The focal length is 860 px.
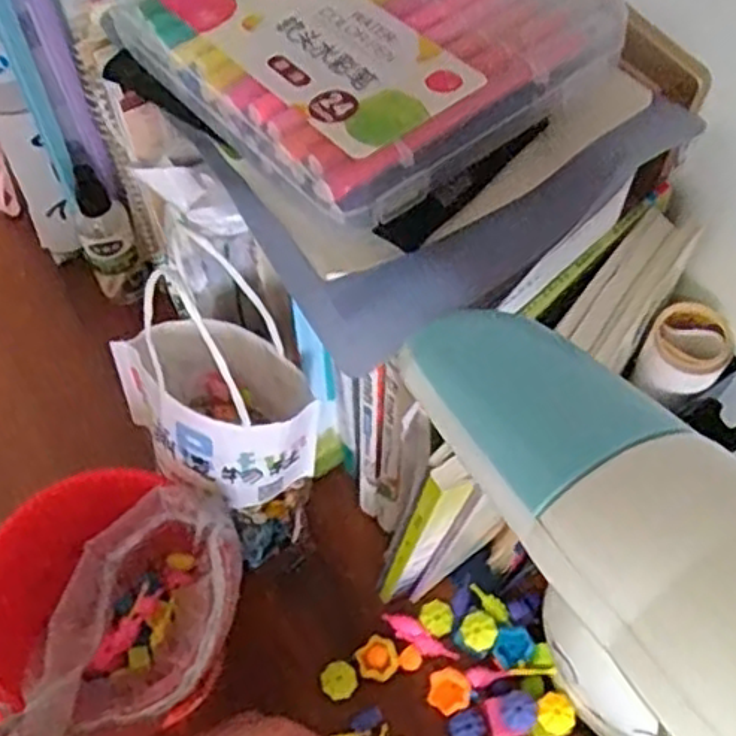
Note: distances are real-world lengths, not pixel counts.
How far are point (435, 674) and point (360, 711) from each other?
0.052 meters

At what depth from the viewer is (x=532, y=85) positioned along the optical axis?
1.225 ft

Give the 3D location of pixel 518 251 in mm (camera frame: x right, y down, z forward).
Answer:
(67, -51, 376)

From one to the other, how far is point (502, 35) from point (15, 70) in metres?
0.318

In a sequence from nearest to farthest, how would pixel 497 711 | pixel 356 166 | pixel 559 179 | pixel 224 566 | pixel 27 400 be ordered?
pixel 356 166 → pixel 559 179 → pixel 224 566 → pixel 497 711 → pixel 27 400

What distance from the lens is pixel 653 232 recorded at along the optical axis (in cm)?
42.0

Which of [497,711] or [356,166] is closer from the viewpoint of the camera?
[356,166]

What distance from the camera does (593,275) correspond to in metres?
0.407

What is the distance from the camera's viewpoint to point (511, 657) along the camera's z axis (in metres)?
0.549

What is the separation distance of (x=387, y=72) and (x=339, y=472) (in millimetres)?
324

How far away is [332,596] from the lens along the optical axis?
2.017 feet

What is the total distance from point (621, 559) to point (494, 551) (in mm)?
376

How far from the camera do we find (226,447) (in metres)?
0.475

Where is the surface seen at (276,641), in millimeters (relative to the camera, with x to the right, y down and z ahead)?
(-64, 192, 618)

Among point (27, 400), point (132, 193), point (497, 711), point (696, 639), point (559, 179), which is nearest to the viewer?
point (696, 639)

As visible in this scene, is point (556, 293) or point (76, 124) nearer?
point (556, 293)

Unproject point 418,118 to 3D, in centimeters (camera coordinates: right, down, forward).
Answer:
(2.1, -10.5, 35.6)

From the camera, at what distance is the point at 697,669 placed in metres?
0.199

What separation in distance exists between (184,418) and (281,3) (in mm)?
222

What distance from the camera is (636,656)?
0.208 m

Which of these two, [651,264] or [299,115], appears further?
[651,264]

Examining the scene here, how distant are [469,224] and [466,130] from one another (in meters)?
0.042

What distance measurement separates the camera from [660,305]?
455mm
